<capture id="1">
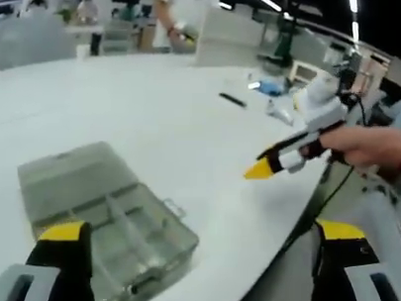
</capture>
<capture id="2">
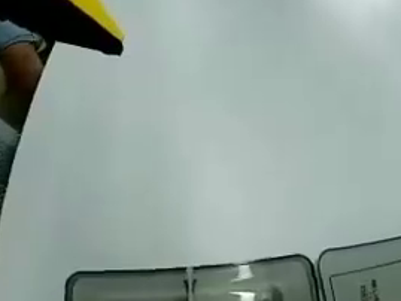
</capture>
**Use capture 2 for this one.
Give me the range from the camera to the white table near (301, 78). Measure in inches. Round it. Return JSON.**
{"value_in": 12}

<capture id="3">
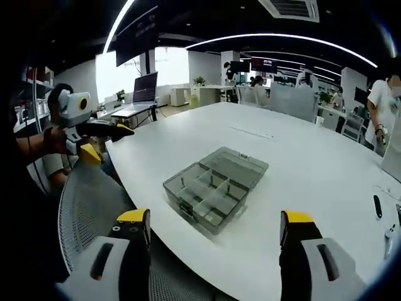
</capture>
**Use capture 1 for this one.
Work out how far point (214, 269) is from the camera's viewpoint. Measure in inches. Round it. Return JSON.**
{"value_in": 9}

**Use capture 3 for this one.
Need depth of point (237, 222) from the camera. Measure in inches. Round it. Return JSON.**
{"value_in": 10}

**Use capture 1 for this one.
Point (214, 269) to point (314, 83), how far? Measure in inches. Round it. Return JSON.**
{"value_in": 11}

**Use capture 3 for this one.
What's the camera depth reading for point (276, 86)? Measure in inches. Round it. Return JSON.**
{"value_in": 42}

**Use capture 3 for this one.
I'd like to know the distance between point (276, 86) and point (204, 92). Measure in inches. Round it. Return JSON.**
{"value_in": 145}

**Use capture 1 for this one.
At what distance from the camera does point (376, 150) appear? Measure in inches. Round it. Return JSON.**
{"value_in": 9}

